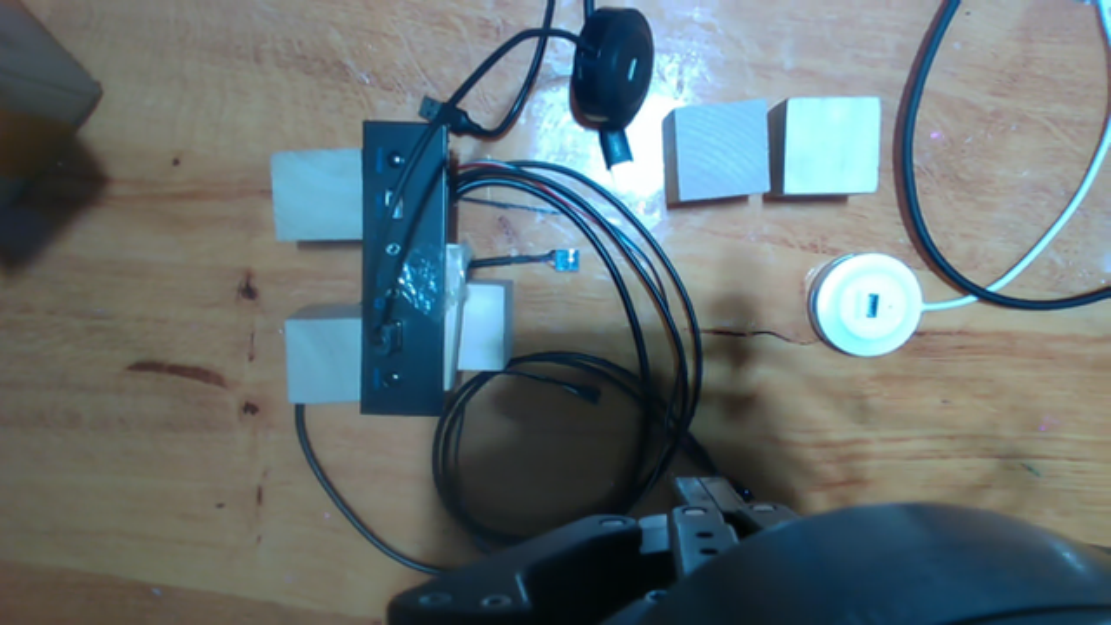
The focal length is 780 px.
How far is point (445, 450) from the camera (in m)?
0.49
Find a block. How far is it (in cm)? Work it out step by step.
Position in the image: (716, 132)
Endpoints: (712, 104), (721, 199)
Size in the image = √((721 − 712)² + (199 − 104)²) = 95 px
True size ≈ 5.0 cm
Distance from the camera = focal length × true size ÷ size in the image = 780 × 5.0 ÷ 95 = 41.1 cm
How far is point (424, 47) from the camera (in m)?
0.46
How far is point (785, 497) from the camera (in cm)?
48.8
